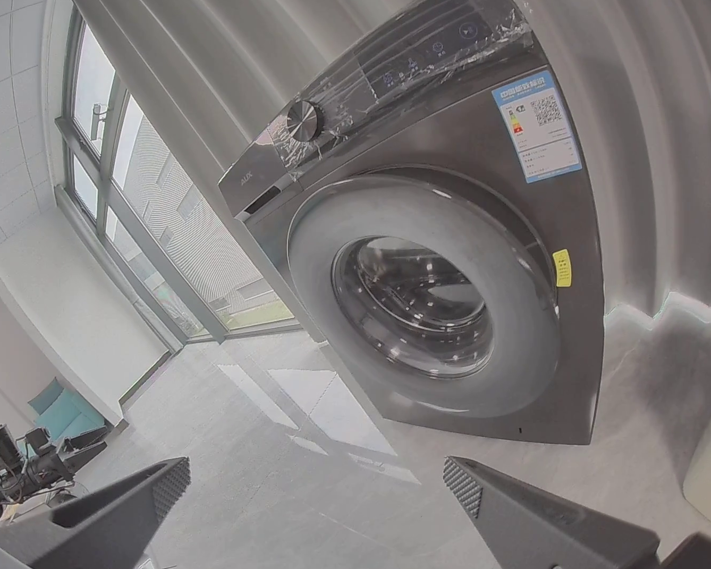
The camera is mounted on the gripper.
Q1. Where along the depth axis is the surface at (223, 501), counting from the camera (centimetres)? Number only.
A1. 79

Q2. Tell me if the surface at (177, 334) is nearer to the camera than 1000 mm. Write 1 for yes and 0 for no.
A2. 0

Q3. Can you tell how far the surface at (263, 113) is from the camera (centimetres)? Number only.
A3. 83

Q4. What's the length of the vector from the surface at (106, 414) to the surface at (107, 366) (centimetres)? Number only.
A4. 98

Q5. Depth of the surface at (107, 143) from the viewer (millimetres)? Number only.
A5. 1587

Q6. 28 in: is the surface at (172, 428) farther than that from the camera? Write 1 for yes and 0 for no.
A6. 1

